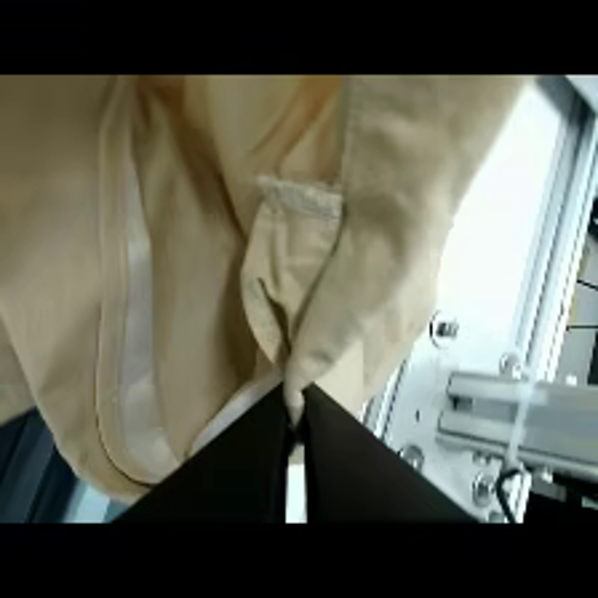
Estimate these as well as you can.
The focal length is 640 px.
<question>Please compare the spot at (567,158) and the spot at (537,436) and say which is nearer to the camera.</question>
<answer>Should be the spot at (537,436).</answer>
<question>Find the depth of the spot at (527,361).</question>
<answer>Somewhere near 38.7cm.</answer>
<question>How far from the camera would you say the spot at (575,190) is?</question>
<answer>It's 40.8cm away.</answer>
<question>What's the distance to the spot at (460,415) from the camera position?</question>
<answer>Somewhere near 30.8cm.</answer>
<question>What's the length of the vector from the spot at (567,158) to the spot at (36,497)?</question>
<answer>They're about 36.6cm apart.</answer>
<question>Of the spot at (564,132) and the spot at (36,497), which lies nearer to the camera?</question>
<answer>The spot at (36,497) is nearer the lens.</answer>
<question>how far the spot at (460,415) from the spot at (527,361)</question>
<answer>Roughly 10.3cm in a straight line.</answer>
